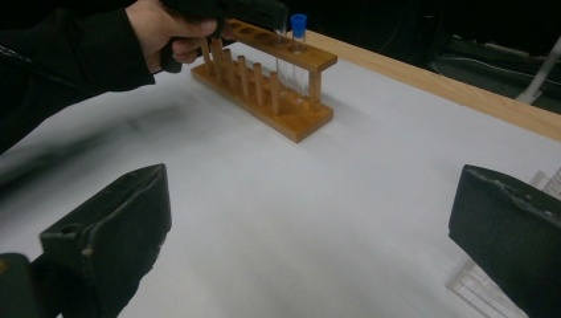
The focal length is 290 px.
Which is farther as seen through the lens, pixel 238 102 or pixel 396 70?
pixel 396 70

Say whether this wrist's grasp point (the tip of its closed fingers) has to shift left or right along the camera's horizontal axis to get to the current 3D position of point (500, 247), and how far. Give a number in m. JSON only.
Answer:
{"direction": "right", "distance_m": 0.046}

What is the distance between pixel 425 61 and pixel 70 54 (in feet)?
5.781

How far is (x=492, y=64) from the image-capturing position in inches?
65.66

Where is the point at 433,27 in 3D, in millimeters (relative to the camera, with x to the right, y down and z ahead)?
(774, -663, 1444)

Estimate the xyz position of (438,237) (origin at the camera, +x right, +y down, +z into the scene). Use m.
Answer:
(0.136, 0.068, 0.245)

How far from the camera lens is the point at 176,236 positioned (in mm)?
260

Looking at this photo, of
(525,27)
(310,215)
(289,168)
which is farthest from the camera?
(525,27)

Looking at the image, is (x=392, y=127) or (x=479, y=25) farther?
(x=479, y=25)

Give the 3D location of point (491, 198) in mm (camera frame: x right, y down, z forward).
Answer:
(53, 10, 72)

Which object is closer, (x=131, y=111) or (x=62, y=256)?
(x=62, y=256)

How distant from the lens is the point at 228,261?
0.788ft

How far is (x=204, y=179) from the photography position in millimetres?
309

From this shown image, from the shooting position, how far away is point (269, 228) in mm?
261

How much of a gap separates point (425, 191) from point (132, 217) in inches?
10.97

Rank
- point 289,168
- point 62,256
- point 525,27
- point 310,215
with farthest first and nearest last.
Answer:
point 525,27, point 289,168, point 310,215, point 62,256

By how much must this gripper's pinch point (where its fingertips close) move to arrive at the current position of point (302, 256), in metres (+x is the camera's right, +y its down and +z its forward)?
(0.010, 0.075, 0.128)

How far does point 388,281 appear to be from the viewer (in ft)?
0.727

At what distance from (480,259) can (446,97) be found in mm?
420

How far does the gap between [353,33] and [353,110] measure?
4.278 ft

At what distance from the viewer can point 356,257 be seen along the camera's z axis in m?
0.237

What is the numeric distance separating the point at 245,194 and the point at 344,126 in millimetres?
155

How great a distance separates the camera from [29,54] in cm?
25.9

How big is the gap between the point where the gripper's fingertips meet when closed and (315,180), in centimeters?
18.9

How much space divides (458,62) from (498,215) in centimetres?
200.1

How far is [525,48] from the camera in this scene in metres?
1.705

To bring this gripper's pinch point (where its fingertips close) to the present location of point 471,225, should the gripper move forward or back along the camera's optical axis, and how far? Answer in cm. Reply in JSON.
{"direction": "back", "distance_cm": 3.3}
